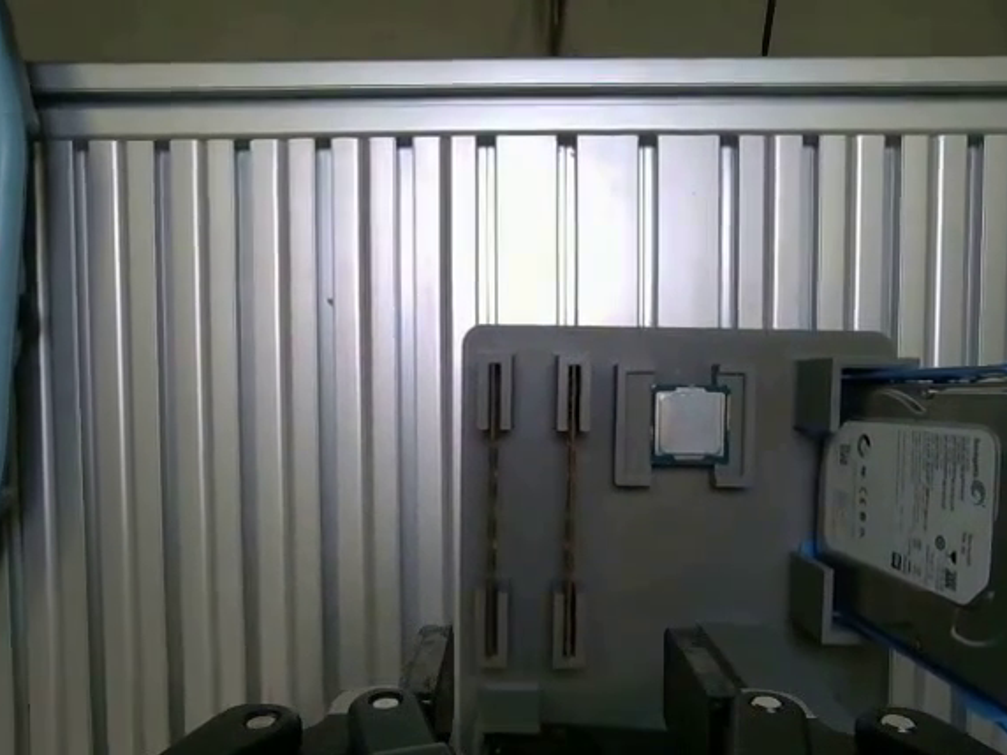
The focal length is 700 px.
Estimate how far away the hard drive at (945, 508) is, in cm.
24.0
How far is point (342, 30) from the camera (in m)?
0.35
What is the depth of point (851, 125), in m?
0.33
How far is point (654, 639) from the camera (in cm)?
33.8
